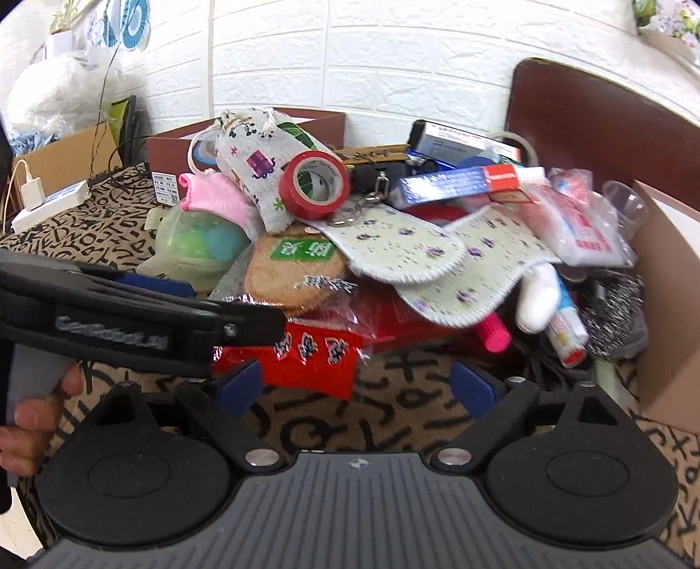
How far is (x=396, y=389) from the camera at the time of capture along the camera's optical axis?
21.5cm

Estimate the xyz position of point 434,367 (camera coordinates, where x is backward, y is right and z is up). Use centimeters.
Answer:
(-23.1, 5.8, -6.3)

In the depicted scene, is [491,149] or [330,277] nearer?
[330,277]

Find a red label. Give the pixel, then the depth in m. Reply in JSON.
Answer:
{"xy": [315, 354], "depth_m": 0.172}

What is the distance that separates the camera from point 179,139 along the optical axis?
354mm

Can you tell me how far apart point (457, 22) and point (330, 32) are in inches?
8.93

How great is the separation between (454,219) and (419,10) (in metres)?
0.41

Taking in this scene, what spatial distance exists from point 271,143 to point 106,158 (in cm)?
80.2

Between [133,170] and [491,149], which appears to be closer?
[491,149]

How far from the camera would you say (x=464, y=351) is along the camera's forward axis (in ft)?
0.78

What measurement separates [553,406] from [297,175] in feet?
0.66

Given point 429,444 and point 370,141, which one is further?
point 370,141

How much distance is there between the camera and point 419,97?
451 mm

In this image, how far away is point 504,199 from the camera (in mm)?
240

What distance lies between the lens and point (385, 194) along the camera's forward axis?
0.23 metres

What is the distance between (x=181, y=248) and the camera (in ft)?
0.75

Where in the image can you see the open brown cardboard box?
(669, 306)

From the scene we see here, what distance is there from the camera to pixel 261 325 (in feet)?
0.45

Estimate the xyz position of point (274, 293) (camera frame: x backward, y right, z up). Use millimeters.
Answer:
(-191, -49, -6)
